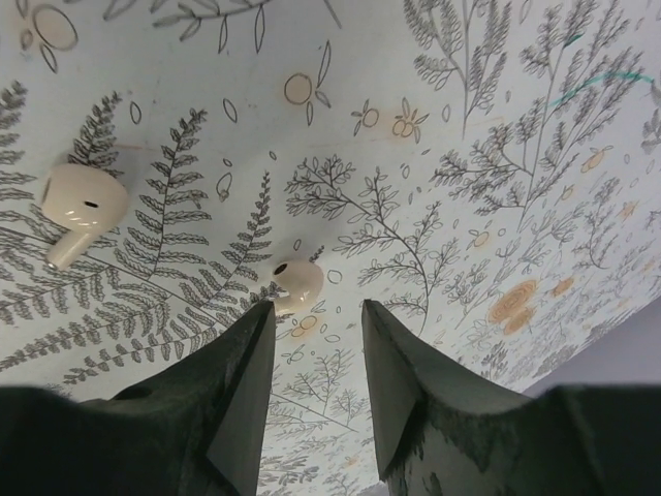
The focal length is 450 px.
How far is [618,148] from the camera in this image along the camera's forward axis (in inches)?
8.83

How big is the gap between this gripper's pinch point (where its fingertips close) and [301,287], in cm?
2.1

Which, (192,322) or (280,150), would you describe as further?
(192,322)

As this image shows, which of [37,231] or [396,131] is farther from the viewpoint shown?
[396,131]

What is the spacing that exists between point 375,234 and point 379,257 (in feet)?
0.050

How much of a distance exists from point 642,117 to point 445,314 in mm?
137

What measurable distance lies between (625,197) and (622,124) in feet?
0.255

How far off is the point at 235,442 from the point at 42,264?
0.244 feet

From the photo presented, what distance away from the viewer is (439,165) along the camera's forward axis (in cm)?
16.7

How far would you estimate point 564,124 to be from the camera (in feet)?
0.617

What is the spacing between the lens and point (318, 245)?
0.537 feet

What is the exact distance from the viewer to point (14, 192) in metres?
0.100

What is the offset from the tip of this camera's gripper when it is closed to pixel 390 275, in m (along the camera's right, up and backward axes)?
(0.031, 0.008, -0.052)

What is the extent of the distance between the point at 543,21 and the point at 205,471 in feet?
0.519

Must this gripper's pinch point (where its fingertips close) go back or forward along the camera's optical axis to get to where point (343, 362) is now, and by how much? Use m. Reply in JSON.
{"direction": "forward", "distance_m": 0.087}

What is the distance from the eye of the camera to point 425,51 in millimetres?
129

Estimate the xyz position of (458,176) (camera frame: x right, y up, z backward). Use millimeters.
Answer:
(50, 28, -176)

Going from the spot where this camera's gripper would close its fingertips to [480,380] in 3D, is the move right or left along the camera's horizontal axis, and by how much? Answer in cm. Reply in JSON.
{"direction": "right", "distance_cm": 3.1}

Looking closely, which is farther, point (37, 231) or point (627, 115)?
point (627, 115)

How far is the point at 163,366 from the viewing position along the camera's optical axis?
0.548 ft

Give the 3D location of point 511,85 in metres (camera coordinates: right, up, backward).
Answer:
(0.063, 0.057, -0.157)

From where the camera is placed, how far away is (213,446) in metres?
0.066

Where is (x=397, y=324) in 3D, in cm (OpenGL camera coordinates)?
(1.7, -2.0, -11.6)

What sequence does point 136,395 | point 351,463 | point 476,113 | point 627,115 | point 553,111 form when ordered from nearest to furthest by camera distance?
1. point 136,395
2. point 476,113
3. point 553,111
4. point 627,115
5. point 351,463

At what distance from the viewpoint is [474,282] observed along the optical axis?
247mm

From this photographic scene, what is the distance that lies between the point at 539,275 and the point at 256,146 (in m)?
0.230

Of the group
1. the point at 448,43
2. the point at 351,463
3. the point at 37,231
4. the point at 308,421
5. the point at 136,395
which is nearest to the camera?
the point at 136,395
